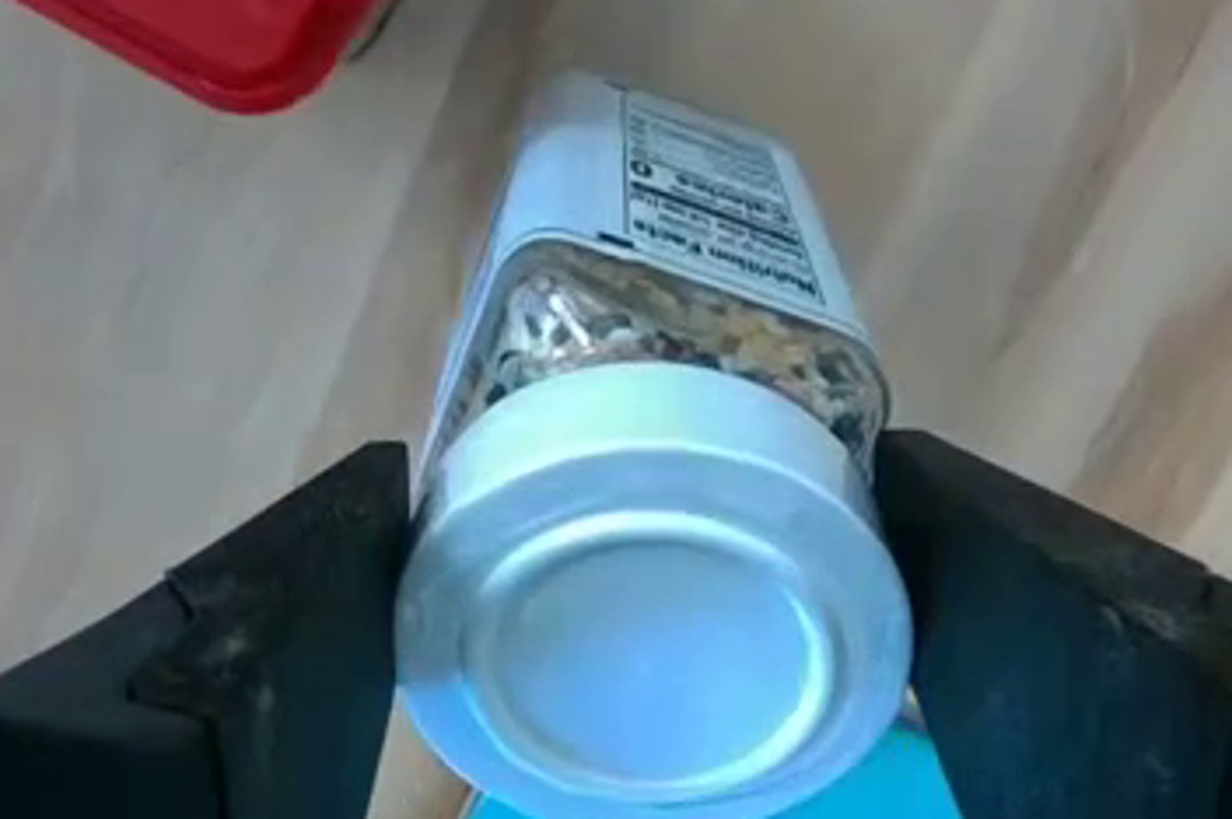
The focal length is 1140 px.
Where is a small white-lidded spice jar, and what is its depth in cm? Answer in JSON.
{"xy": [652, 638], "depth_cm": 9.5}
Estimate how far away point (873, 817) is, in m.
0.23
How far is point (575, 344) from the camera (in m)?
0.11
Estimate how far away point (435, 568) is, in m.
0.09
